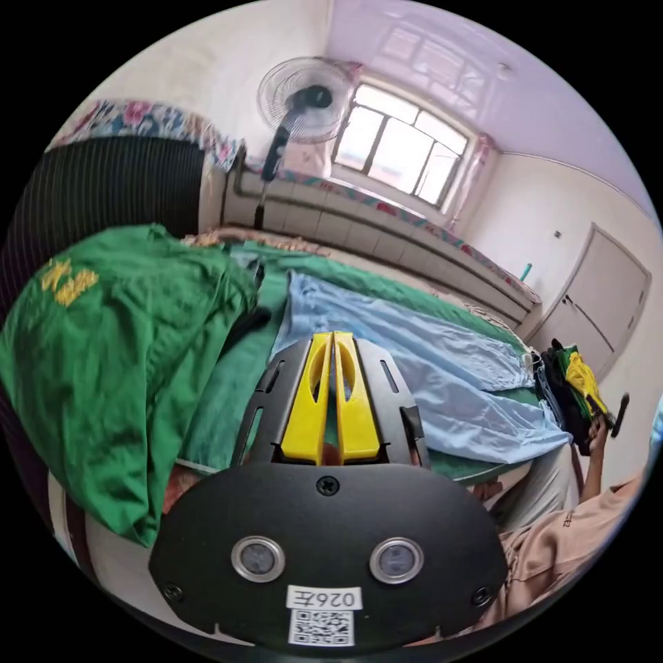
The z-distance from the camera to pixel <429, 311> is one hundred fourteen centimetres.
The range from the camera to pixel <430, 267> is two hundred thirty-three centimetres.
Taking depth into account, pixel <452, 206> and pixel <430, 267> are three hundred seventy-one centimetres apart.
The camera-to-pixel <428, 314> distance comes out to one hundred ten centimetres.
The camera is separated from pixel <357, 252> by two hundred ten centimetres.
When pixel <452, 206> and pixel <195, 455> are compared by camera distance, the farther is pixel <452, 206>.
